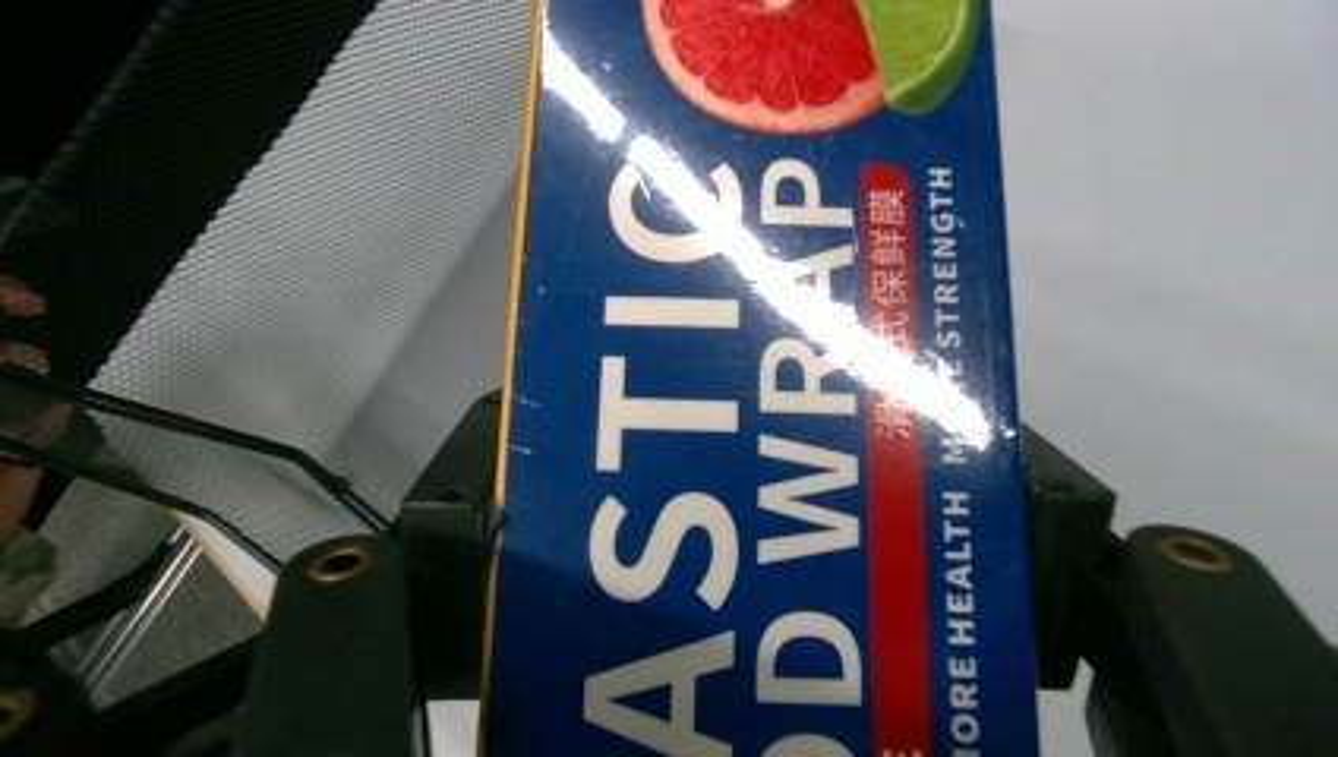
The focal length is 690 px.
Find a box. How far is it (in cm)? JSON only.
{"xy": [758, 392], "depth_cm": 7.1}
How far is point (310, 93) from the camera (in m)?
0.27
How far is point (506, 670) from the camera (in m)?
0.07
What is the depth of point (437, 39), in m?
0.30
